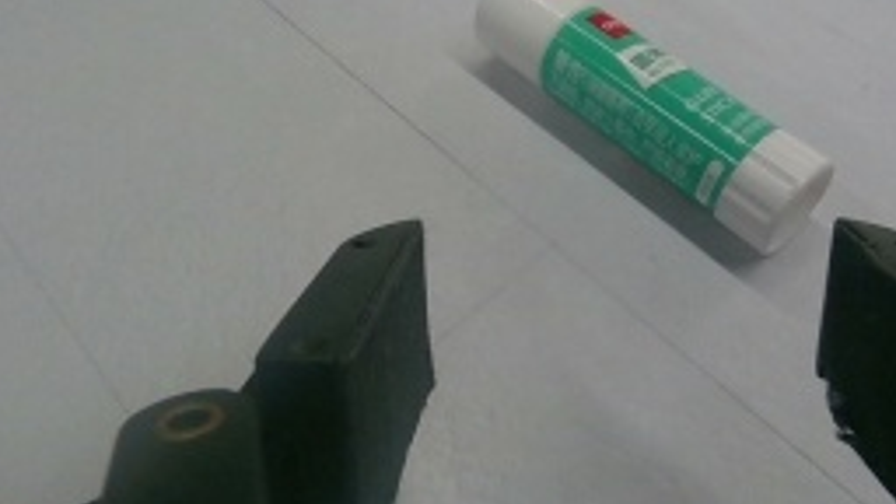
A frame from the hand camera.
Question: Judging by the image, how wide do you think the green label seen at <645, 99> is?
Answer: 2.3cm

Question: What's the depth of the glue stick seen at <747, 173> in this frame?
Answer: 16.4cm

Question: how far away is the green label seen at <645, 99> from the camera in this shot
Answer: 17.5cm

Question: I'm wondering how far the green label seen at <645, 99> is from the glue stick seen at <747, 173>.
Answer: 2.9cm

